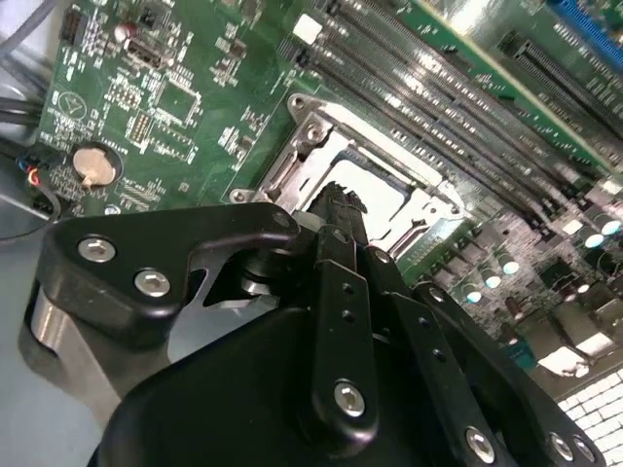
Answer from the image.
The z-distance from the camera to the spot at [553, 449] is 7.5 cm.
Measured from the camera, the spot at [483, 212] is 19.4 cm away.
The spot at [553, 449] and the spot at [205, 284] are 8.1 cm apart.
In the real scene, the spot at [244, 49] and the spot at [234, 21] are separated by 1.1 cm, point to point.
